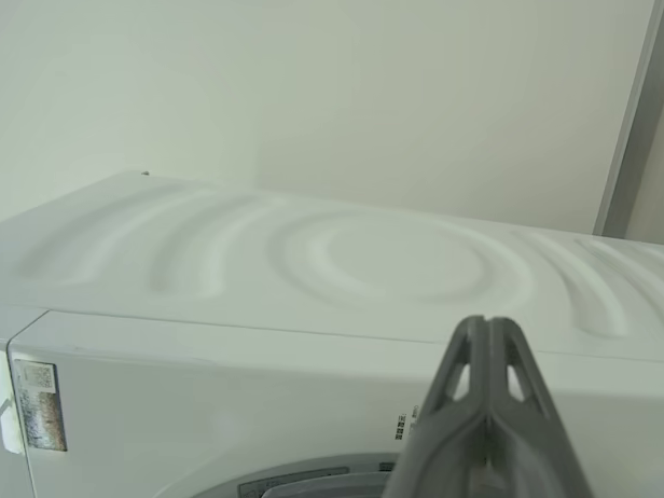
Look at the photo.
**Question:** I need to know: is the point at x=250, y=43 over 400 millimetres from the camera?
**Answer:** Yep.

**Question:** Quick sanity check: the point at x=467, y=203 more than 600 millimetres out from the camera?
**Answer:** Yep.

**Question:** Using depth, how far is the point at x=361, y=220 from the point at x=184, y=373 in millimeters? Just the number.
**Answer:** 278

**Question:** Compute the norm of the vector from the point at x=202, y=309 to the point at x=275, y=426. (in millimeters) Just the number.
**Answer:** 97

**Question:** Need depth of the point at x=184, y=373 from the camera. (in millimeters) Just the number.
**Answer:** 344

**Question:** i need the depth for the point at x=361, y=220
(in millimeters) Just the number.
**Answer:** 574

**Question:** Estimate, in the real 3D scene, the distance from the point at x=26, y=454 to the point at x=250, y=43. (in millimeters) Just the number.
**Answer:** 643

